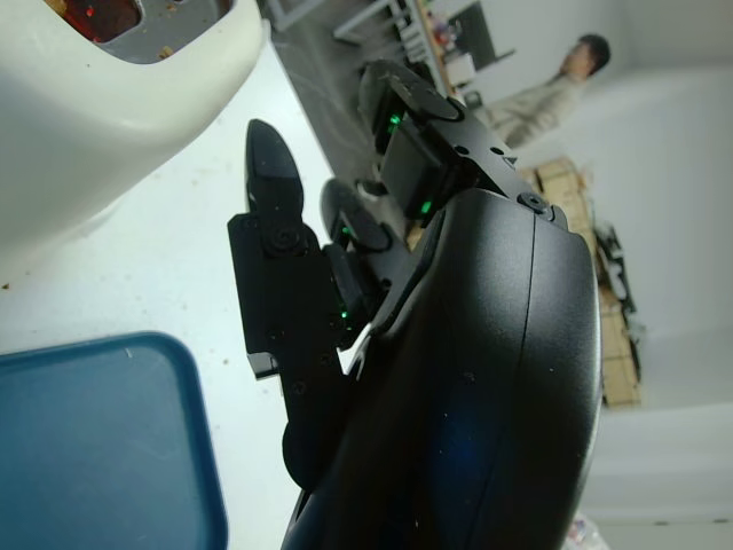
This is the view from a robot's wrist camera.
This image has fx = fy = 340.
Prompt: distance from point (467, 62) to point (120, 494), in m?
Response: 3.024

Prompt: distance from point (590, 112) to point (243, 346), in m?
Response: 3.407

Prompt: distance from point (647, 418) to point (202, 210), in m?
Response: 3.763

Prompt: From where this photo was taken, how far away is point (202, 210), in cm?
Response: 28.5

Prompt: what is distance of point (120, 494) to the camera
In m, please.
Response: 0.183

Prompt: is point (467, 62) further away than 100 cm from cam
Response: Yes

